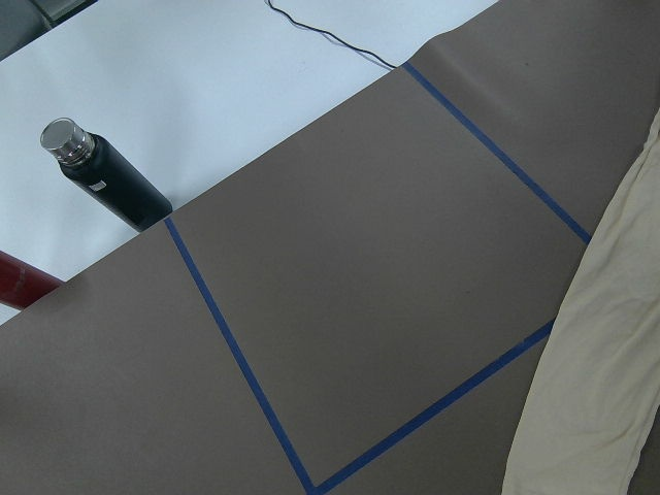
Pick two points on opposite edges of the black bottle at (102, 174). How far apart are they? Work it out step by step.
Actual size ≈ 6.8 cm
Edges: (87, 191), (121, 155)
Size in pixels = √((121 − 87)² + (191 − 155)²) = 50 px
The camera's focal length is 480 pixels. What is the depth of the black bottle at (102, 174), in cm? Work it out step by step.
Distance from the camera = focal length × actual size ÷ size in pixels = 480 × 6.8 ÷ 50 = 65.3 cm
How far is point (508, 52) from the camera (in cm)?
65.9
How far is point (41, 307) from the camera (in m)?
0.642
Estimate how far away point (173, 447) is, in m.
0.535
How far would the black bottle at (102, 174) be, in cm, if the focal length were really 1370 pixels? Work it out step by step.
Distance from the camera = focal length × actual size ÷ size in pixels = 1370 × 6.8 ÷ 50 = 186.3 cm
